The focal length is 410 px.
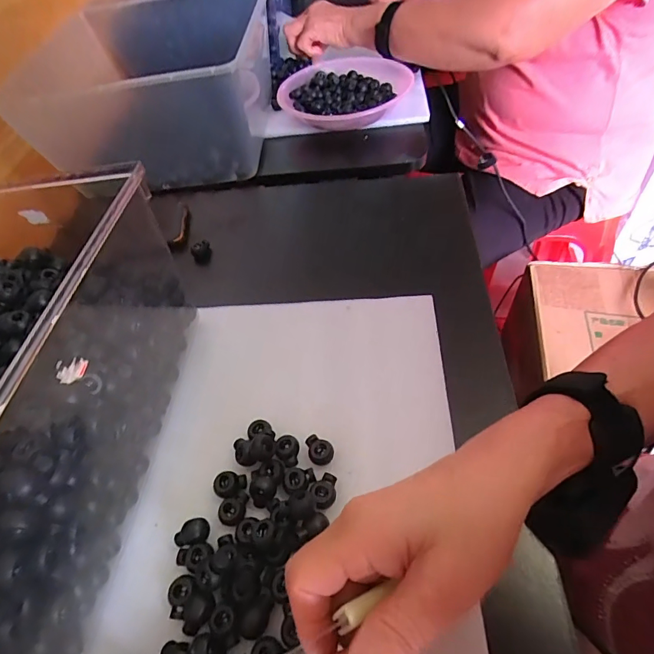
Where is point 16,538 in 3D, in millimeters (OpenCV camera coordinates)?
(-158, 107, 207)

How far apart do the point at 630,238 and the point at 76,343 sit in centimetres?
210.5

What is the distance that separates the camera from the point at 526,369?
3.767ft

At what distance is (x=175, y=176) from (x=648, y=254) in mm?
2191

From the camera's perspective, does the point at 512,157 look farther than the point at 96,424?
Yes

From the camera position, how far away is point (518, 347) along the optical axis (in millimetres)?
1137

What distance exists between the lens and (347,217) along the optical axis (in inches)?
21.35

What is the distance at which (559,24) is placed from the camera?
750 mm

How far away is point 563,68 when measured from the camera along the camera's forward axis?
2.942ft

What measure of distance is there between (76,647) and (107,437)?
12.5 cm

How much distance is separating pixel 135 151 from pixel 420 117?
1.605 feet

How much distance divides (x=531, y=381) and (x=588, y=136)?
2.040ft

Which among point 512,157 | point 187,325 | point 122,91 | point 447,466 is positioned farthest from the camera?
point 512,157

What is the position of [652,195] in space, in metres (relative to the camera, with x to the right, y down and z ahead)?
(1.263, -0.511, 1.585)

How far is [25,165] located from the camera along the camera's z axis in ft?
2.010

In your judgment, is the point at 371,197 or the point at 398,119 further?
the point at 398,119

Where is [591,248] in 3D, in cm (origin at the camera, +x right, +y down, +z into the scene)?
(80.3, -23.7, 123.9)

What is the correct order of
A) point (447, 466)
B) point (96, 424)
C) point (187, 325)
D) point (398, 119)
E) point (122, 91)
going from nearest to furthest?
point (447, 466) < point (96, 424) < point (187, 325) < point (122, 91) < point (398, 119)

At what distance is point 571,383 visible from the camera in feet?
0.847

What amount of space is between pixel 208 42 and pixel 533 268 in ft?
2.800

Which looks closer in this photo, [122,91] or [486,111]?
[122,91]

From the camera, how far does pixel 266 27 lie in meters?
0.853

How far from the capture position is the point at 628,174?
1017 mm
